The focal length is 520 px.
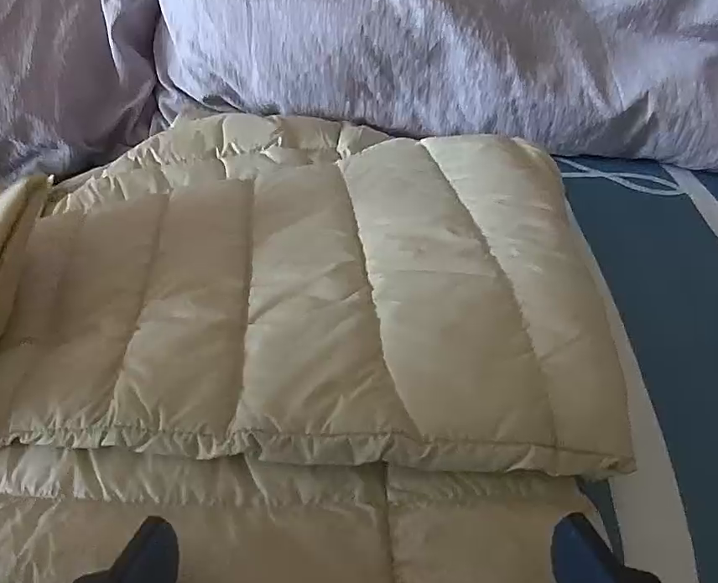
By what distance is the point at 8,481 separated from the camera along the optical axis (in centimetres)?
13.4

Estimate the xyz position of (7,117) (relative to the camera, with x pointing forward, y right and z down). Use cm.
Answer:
(31.5, -26.8, -14.9)

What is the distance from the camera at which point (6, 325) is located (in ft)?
0.590

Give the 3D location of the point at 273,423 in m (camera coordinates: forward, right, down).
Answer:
(0.136, -0.024, 0.036)

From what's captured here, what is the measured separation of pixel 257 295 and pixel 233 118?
18.3cm

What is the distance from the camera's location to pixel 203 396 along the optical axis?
14.5cm

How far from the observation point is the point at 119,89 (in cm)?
34.8

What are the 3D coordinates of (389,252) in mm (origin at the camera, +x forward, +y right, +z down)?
(184, 11, -14)

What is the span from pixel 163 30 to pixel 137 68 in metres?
0.036

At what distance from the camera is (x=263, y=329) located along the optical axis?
0.164 metres

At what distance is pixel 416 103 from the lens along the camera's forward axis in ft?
1.046

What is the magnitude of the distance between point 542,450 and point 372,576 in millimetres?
55

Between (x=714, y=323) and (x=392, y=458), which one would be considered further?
(x=714, y=323)

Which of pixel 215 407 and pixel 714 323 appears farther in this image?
pixel 714 323

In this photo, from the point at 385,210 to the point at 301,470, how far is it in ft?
0.368

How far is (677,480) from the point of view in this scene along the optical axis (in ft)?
0.498

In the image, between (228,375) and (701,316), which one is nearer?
(228,375)

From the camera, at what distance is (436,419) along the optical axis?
0.426ft

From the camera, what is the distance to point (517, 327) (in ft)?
0.485

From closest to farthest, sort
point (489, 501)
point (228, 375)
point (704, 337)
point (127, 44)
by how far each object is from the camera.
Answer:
1. point (489, 501)
2. point (228, 375)
3. point (704, 337)
4. point (127, 44)

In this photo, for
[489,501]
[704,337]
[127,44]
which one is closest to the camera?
[489,501]

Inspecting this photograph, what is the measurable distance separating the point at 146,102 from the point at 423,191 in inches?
10.50

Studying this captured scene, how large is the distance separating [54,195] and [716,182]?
0.475 m
